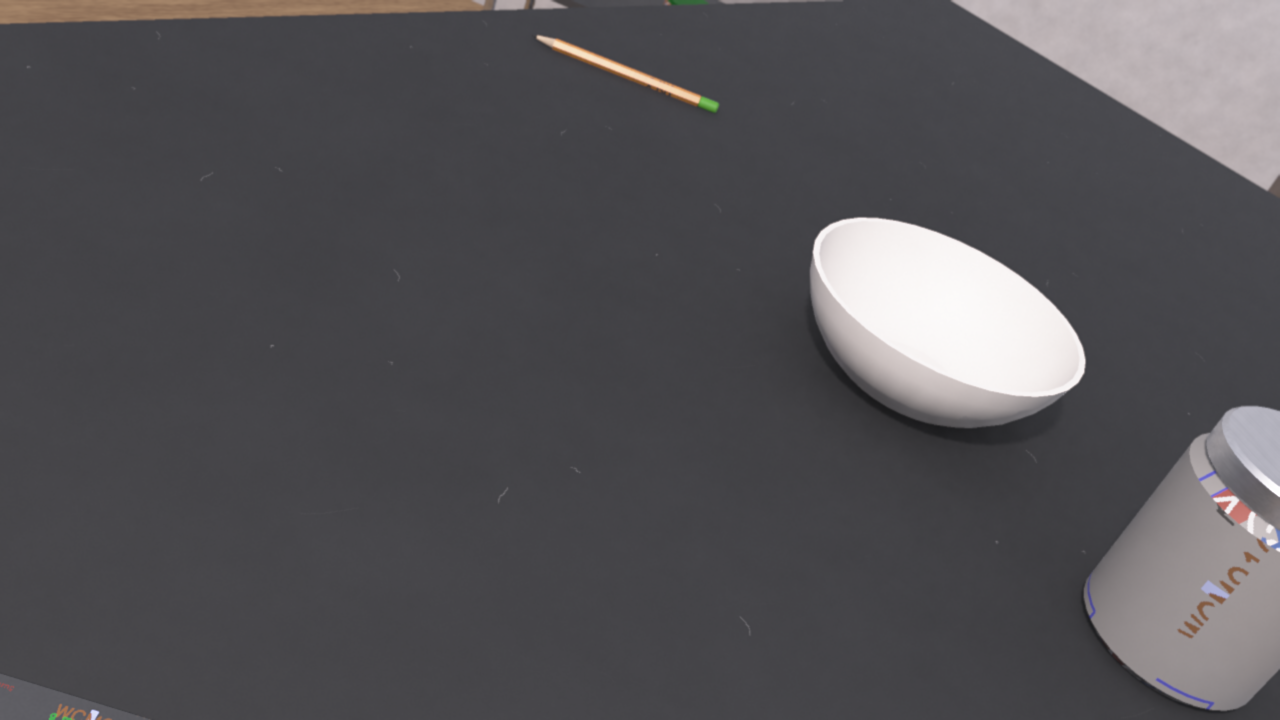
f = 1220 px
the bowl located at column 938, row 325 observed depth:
70.0 cm
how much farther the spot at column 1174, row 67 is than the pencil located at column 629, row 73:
206.1 cm
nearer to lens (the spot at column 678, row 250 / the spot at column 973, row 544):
the spot at column 973, row 544
